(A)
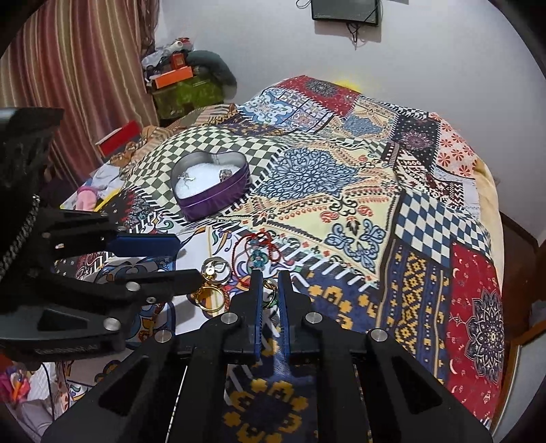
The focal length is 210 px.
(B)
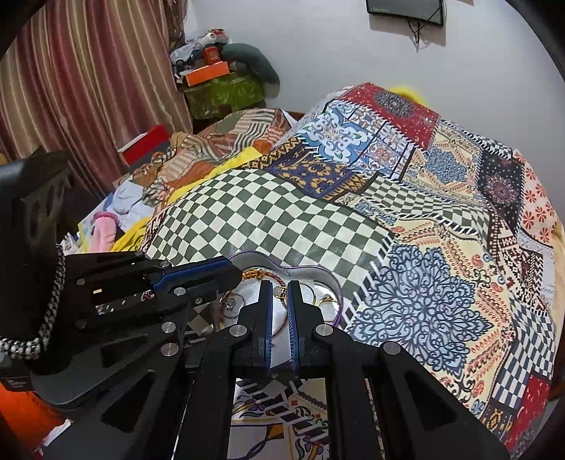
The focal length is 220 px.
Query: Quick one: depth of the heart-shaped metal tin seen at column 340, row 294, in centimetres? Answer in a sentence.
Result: It's about 14.5 cm away.
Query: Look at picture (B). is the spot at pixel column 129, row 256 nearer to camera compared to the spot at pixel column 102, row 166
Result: yes
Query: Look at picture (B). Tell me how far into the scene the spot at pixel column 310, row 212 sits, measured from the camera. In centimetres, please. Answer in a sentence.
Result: The spot at pixel column 310, row 212 sits about 22.4 cm away.
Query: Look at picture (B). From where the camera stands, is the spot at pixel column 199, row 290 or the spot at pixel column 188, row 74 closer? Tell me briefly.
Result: the spot at pixel column 199, row 290
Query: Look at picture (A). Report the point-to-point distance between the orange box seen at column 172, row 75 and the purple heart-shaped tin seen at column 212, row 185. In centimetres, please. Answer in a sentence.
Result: The distance is about 146.7 cm.
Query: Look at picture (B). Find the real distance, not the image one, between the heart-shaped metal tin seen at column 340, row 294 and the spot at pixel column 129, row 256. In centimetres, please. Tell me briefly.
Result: About 15.4 cm.
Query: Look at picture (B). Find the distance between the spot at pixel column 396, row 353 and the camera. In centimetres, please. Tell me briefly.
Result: Somewhere near 6.1 cm.
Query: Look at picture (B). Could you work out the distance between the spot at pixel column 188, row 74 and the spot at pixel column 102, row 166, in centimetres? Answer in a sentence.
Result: My estimate is 88.8 cm.
